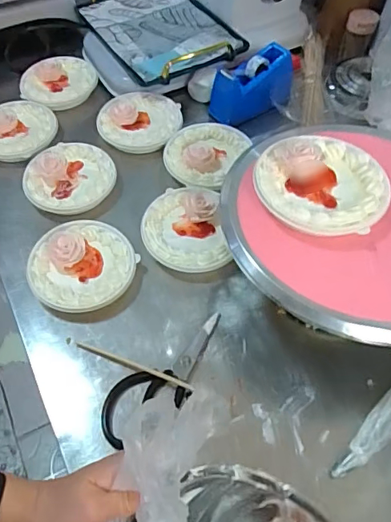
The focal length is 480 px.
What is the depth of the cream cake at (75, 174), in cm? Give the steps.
Opposite edges: (22, 179), (117, 179)
True size ≈ 14.3 cm
Size in the image = 117 − 22 = 95 px
Distance from the camera = focal length × true size / size in the image = 480 × 14.3 / 95 = 72.3 cm
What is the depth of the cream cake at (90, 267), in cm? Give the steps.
Opposite edges: (27, 262), (139, 262)
True size ≈ 14.7 cm
Size in the image = 139 − 27 = 112 px
Distance from the camera = focal length × true size / size in the image = 480 × 14.7 / 112 = 63.0 cm
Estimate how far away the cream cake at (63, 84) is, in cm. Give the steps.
Opposite edges: (19, 83), (98, 83)
True size ≈ 14.4 cm
Size in the image = 98 − 19 = 79 px
Distance from the camera = focal length × true size / size in the image = 480 × 14.4 / 79 = 87.5 cm
